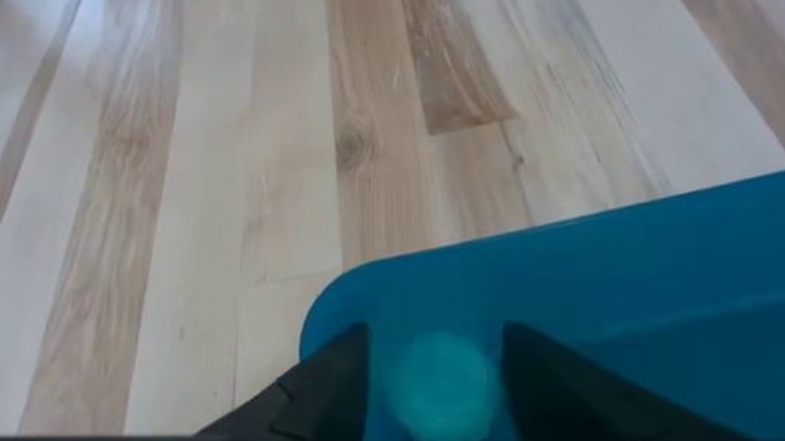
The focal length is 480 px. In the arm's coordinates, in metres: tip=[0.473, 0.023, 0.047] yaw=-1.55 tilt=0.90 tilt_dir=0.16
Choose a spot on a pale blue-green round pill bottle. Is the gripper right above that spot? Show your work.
Pale blue-green round pill bottle: at (443, 388)
Spot straight below the gripper: (439, 340)
Error right in the image: about 0.001 m
Error up in the image: about -0.012 m
Image right, in the arm's axes = (cos(yaw), sin(yaw)) = (cos(-1.55), sin(-1.55)) = (0.021, -1.000)
Image up, in the arm's axes = (-sin(yaw), cos(yaw)) = (1.000, 0.021)
Move = error right * image right + error up * image up = 0.001 * (0.021, -1.000) + (-0.012) * (1.000, 0.021) = (-0.012, -0.001) m
New position = tip + move = (0.473, 0.023) + (-0.012, -0.001) = (0.461, 0.022) m
Length of the move = sqrt((-0.012)^2 + (-0.001)^2) = 0.012 m
Lined up (within 0.02 m)? 0.012 < 0.02, so yes
